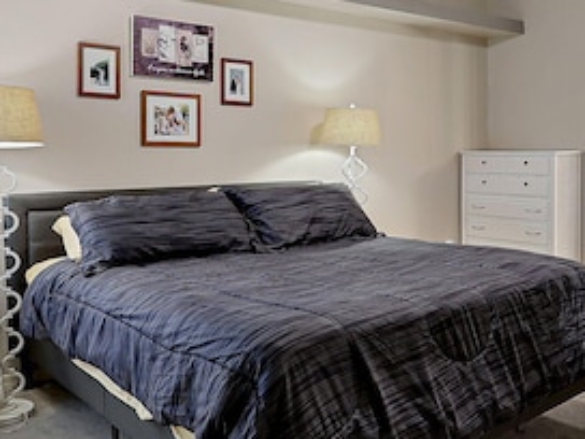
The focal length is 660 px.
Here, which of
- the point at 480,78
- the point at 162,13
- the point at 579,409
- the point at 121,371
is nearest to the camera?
the point at 121,371

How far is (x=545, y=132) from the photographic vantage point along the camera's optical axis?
539 cm

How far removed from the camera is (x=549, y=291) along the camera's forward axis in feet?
8.66

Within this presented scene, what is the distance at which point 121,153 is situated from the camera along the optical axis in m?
3.75

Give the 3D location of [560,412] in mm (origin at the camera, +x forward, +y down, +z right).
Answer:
(3036, 851, 1201)

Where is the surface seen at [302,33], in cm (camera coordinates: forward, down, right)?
(446, -129, 7)

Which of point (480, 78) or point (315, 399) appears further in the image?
point (480, 78)

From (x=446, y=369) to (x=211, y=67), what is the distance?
2541mm

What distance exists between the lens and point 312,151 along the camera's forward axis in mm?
4617

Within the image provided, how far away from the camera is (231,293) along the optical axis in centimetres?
240

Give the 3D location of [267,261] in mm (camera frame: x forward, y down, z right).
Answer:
(3120, 186, -114)

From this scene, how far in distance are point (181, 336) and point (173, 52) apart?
2239 mm

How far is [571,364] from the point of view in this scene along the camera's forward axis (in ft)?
8.62

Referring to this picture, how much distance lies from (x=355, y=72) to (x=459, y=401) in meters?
3.11

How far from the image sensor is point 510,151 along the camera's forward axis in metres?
5.33

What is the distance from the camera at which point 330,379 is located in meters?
1.89

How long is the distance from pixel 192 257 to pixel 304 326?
136cm

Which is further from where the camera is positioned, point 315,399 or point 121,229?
point 121,229

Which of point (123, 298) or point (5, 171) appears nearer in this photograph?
point (123, 298)

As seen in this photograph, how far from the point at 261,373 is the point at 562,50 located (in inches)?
175

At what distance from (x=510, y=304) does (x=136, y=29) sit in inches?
99.1

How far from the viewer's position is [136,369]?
225 centimetres

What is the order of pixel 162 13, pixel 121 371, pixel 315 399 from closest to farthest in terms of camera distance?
pixel 315 399 < pixel 121 371 < pixel 162 13
